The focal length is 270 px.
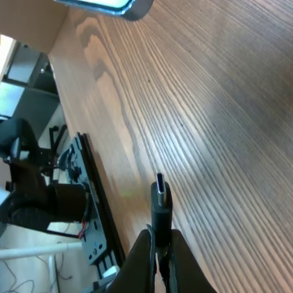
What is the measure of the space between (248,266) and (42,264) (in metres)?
2.599

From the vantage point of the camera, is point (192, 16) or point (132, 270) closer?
point (132, 270)

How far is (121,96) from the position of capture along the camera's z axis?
0.467 metres

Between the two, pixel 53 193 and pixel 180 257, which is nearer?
pixel 180 257

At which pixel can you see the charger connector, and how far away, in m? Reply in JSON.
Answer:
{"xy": [160, 199], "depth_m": 0.090}

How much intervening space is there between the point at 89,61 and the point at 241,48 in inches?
15.22

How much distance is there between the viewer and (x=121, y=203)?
42.5 centimetres

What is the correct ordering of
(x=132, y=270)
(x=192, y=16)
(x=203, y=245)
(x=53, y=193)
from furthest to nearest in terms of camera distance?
1. (x=53, y=193)
2. (x=192, y=16)
3. (x=203, y=245)
4. (x=132, y=270)

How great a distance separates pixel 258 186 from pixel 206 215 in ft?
0.236

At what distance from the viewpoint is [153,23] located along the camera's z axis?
0.426 meters

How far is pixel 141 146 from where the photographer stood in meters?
0.405

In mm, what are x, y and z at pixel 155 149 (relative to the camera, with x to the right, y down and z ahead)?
(13, 4, 381)

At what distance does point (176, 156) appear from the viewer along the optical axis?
346 millimetres

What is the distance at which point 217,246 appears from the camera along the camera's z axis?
0.280 m

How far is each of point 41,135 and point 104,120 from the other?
2.521 m

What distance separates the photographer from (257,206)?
252mm

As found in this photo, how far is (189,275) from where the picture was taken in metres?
0.061

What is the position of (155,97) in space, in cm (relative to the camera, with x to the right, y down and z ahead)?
(1.4, -7.4, 39.6)
